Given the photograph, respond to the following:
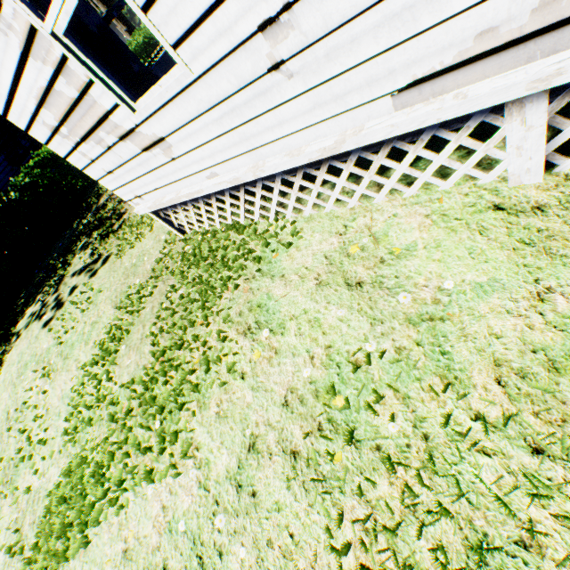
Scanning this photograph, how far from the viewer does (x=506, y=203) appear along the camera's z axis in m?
2.18

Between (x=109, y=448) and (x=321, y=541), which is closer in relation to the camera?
(x=321, y=541)

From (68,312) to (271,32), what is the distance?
25.1 ft

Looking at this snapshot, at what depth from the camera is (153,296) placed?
495cm

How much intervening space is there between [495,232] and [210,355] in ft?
9.57

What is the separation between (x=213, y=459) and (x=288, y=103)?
120 inches

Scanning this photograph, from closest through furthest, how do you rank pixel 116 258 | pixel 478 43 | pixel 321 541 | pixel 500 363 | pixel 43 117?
pixel 478 43
pixel 500 363
pixel 321 541
pixel 43 117
pixel 116 258

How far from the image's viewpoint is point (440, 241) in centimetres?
236

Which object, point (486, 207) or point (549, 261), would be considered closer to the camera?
point (549, 261)

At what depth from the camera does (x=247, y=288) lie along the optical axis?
3527 millimetres

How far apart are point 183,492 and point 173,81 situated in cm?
351

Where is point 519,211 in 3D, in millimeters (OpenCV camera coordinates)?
(1727, -541, 2098)

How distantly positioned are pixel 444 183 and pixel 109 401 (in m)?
4.83

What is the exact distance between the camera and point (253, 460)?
7.75 feet

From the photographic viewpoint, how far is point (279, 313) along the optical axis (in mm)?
3025

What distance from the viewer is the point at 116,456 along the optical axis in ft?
10.5

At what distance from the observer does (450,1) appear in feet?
4.65

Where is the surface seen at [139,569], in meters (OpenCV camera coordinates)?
(-1.22, 2.39, 2.40)

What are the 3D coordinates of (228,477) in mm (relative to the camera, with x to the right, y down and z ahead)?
(-475, 1619, 2393)

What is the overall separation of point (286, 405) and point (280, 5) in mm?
2789

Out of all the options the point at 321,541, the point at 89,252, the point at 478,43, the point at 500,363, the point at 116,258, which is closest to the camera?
the point at 478,43

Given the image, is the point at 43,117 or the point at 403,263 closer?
the point at 403,263

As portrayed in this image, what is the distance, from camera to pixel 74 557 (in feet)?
9.07
